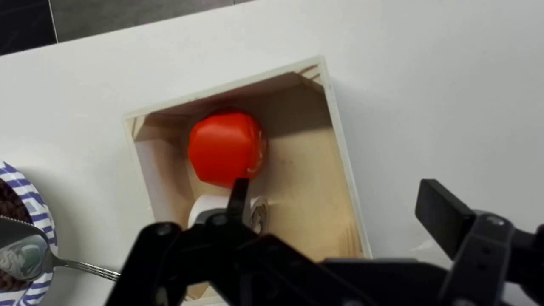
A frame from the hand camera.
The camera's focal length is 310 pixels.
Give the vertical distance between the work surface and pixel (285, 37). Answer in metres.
0.000

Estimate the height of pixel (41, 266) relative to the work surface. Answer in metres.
0.040

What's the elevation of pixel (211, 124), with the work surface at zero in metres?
0.046

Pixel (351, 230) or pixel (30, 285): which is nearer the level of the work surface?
pixel (351, 230)

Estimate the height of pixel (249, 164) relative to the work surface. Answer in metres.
0.043

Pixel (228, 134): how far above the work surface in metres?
0.047

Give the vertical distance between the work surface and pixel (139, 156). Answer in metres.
0.058

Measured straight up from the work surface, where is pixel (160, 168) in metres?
0.038

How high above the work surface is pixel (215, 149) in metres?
0.047

